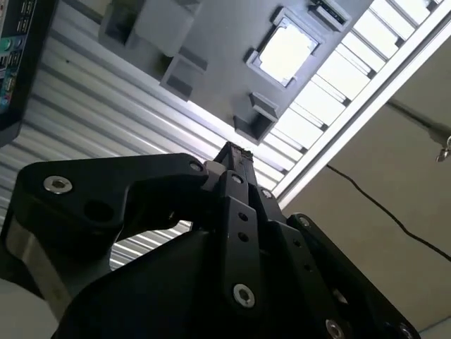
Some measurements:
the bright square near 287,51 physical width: 0.042 m
